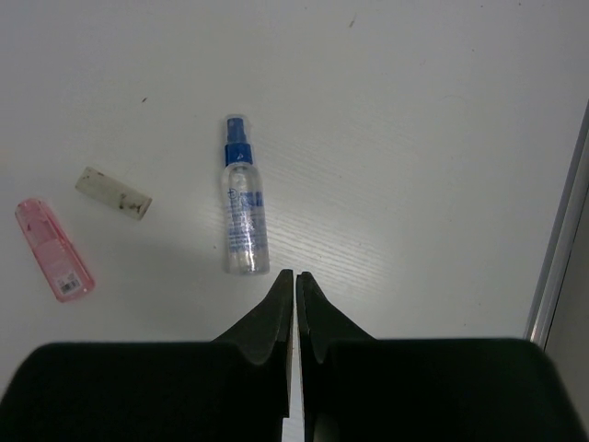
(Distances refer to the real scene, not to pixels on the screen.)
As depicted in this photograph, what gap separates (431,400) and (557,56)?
479 millimetres

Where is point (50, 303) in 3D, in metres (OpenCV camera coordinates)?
(-0.196, 0.061, 0.280)

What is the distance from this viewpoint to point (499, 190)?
0.36 meters

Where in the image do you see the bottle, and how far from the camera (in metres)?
(244,208), 0.287 metres

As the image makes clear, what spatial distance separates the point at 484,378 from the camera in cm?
3.2

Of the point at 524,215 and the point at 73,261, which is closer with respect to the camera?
the point at 73,261

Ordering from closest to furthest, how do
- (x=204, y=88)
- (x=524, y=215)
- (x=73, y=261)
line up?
(x=73, y=261)
(x=204, y=88)
(x=524, y=215)

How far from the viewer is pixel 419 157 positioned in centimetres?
34.5

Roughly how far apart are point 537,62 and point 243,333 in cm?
43.8

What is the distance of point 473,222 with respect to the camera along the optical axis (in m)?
0.35

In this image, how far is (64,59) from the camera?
11.46 inches

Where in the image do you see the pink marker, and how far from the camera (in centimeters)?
(56,250), 27.4 centimeters

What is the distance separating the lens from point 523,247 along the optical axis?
36.2cm

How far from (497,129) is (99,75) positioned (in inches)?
14.62

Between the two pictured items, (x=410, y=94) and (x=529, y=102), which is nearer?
(x=410, y=94)

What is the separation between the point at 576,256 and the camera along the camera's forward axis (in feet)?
1.34

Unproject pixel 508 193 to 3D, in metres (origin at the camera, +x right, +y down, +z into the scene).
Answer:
(0.209, -0.032, 0.362)

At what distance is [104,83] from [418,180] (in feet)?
0.94

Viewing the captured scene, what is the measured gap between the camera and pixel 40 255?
10.74 inches
